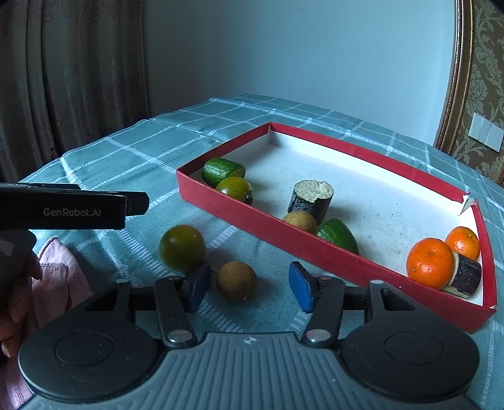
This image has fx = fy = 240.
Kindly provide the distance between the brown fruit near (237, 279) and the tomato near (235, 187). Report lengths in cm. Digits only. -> 8.7
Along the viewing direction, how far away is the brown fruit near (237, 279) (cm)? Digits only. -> 14.3
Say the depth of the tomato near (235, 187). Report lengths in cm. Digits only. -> 20.3
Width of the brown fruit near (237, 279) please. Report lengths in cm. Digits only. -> 2.6
